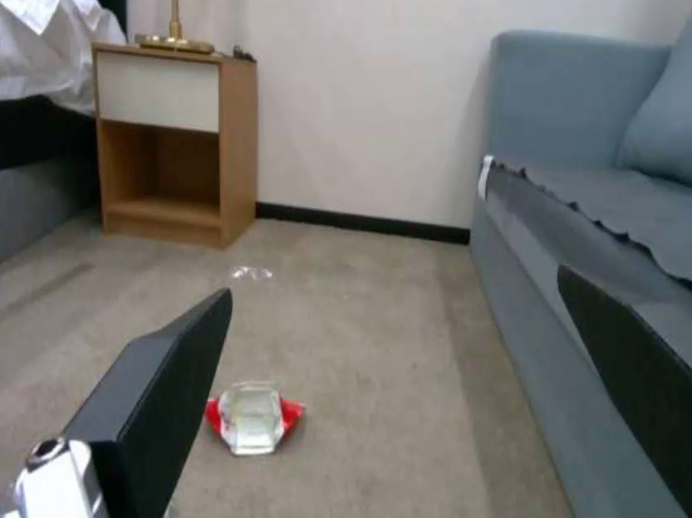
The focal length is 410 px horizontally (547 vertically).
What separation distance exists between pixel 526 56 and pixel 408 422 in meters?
0.97

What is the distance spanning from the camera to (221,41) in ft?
4.84

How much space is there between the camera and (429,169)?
149.1 cm

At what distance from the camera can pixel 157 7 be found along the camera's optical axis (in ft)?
4.81

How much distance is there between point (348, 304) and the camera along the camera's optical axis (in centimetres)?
106.1

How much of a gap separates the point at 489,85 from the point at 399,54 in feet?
1.06

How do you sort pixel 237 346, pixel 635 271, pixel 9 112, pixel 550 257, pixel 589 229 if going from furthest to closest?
pixel 9 112
pixel 237 346
pixel 550 257
pixel 589 229
pixel 635 271

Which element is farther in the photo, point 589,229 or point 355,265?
point 355,265

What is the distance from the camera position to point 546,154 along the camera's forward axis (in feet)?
4.08

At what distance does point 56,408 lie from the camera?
684mm

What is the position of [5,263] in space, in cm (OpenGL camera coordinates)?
(-88.7, -0.8, -109.8)

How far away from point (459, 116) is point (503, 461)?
3.323 ft

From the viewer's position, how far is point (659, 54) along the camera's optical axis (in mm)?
1155

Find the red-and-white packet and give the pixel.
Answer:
[252,417]

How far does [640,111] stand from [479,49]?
1.677ft

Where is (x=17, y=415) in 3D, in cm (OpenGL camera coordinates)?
(-51.3, -18.4, -66.5)

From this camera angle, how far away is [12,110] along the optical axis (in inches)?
41.73

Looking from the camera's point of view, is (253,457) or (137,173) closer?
(253,457)
